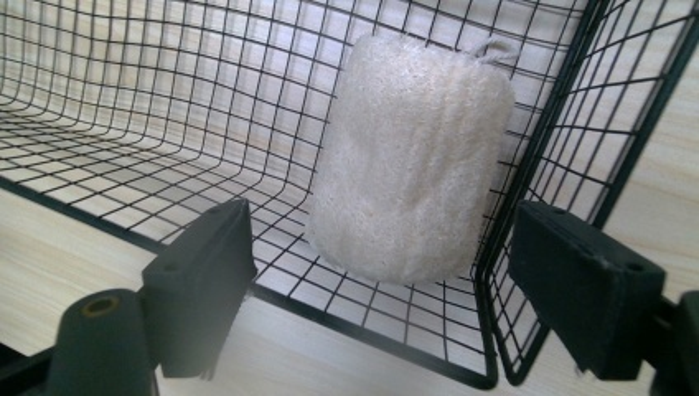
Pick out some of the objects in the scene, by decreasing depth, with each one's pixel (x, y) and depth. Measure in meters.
1. black wire basket: [131, 121], 0.213 m
2. beige loofah sponge: [408, 162], 0.112 m

